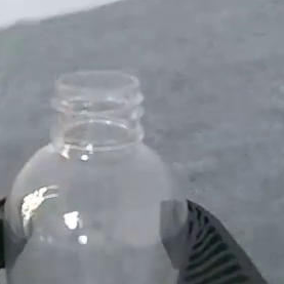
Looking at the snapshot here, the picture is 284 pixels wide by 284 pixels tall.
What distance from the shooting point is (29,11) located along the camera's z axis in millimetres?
514

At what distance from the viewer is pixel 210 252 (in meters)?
0.107

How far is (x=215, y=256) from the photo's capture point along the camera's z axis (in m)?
0.105

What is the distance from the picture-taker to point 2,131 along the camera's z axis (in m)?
0.374

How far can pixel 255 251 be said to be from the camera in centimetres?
26.9

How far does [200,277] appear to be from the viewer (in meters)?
0.101

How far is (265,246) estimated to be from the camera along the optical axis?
0.270m

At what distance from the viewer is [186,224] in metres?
0.121
